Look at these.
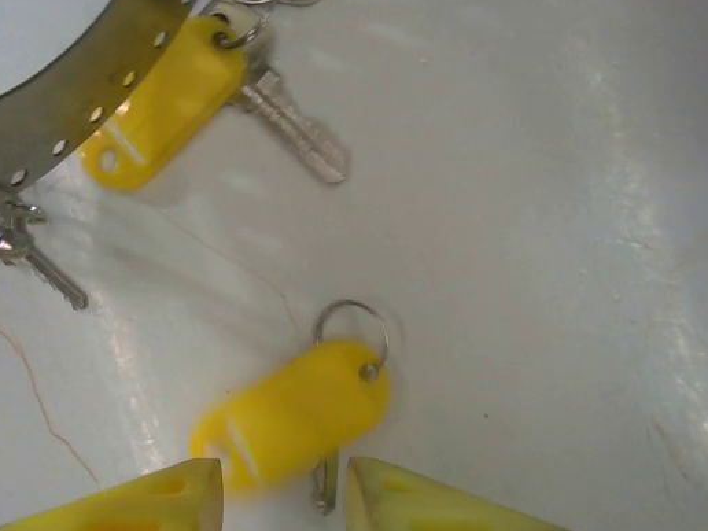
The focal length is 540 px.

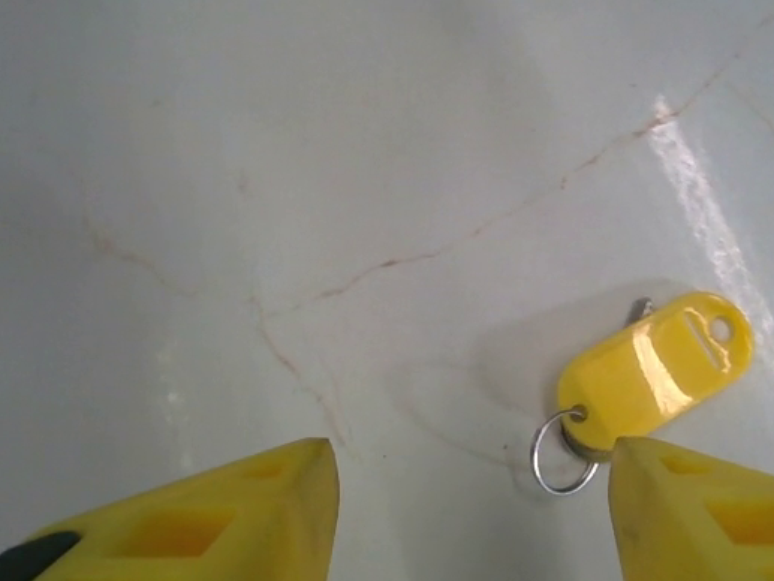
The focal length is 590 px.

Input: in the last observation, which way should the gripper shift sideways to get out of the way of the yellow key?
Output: Left.
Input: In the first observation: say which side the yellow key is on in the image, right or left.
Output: Left.
